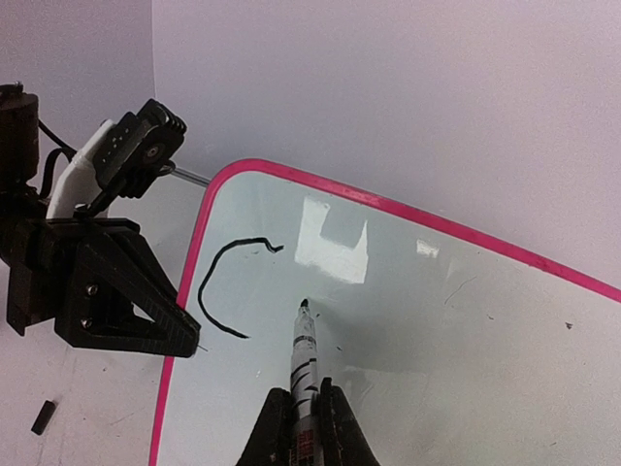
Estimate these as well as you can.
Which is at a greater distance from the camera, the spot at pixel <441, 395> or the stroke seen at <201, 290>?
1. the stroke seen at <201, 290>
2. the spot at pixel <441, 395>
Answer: 1
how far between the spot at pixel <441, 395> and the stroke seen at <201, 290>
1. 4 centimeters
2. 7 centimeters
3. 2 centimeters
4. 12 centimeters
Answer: 4
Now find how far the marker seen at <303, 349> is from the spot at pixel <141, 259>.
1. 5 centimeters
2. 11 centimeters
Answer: 2
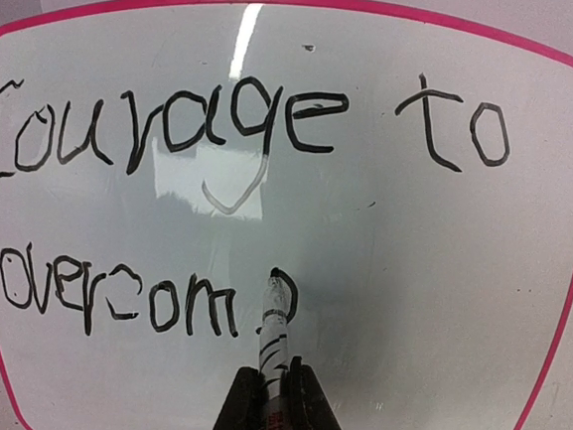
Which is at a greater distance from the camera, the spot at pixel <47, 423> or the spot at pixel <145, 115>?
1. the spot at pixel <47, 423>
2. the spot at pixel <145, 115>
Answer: 1
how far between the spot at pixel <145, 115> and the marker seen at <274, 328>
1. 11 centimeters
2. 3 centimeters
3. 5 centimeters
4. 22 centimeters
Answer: 1
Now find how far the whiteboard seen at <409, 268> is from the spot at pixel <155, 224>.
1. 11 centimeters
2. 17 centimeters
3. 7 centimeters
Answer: 1
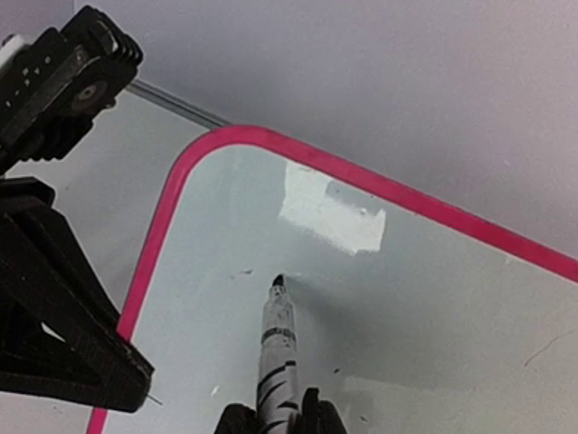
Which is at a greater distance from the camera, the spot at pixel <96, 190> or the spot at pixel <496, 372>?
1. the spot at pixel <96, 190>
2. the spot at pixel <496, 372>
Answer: 1
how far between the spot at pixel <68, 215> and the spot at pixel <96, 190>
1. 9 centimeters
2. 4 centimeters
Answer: 2
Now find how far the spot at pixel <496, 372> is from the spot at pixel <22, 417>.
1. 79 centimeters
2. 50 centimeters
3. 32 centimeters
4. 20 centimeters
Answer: 3
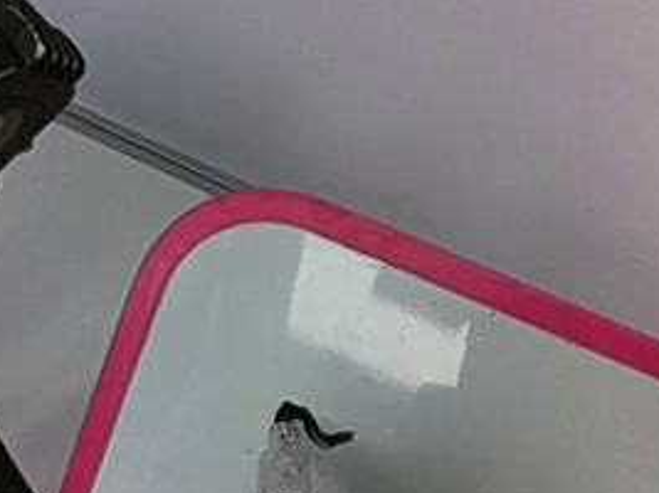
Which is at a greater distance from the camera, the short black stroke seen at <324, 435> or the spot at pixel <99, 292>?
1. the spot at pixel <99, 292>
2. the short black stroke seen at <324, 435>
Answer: 1
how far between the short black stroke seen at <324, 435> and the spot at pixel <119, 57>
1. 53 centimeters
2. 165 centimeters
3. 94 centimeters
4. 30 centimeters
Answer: 1
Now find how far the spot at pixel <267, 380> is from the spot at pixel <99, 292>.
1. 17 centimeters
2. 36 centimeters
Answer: 2
